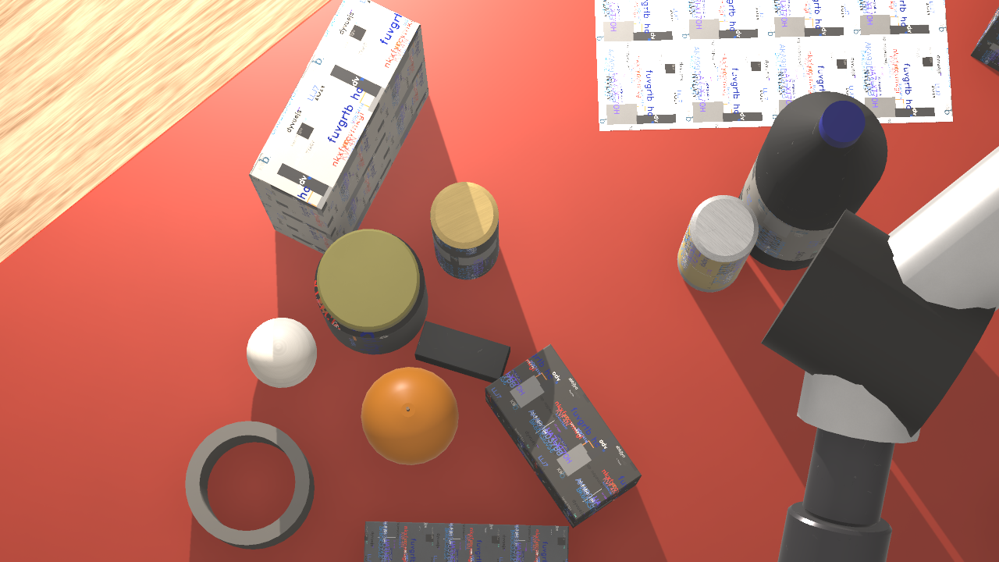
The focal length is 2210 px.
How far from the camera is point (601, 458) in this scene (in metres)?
1.73

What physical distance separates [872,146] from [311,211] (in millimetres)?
420

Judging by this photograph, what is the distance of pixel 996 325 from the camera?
71.87 inches

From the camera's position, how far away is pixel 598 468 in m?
1.73

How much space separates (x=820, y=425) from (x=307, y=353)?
0.50m

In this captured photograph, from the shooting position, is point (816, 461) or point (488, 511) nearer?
point (816, 461)

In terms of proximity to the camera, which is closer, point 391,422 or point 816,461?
point 816,461

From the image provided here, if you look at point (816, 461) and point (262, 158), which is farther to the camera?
point (262, 158)

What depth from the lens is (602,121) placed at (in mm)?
1858

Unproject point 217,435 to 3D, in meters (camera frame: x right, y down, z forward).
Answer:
(-0.224, 0.123, 1.760)

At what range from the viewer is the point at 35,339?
182.4 centimetres

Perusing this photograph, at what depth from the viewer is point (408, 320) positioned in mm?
1736

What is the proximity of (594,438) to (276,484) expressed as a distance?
0.27 m

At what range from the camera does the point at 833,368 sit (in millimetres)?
1419

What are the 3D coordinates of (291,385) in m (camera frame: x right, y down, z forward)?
(-0.168, 0.084, 1.785)

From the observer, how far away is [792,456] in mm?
1805

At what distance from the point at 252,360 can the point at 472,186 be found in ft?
0.77
